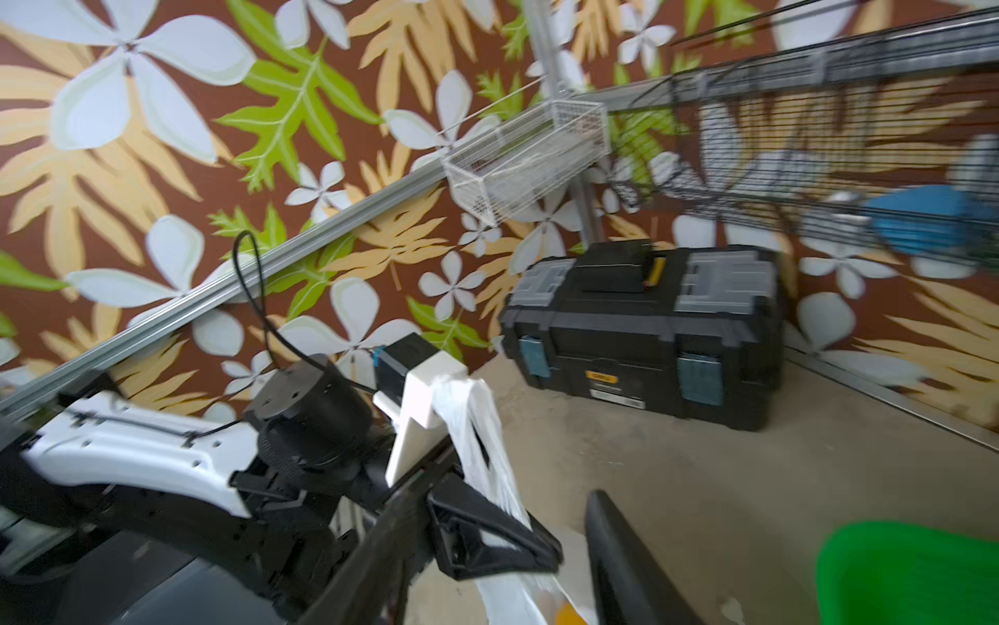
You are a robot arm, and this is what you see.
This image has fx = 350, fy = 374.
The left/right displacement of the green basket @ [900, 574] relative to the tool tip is 34.4 centimetres right.
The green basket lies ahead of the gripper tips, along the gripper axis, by 11.5 centimetres.
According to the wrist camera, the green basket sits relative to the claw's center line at 23.4 centimetres down.
